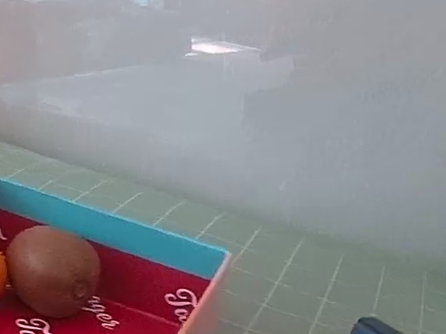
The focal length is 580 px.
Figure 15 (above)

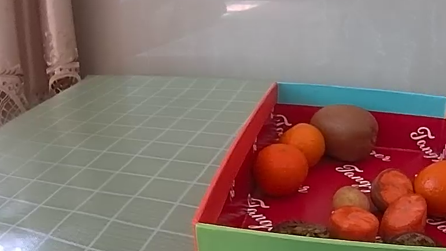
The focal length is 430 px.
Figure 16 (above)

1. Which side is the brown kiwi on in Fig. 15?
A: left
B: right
A: left
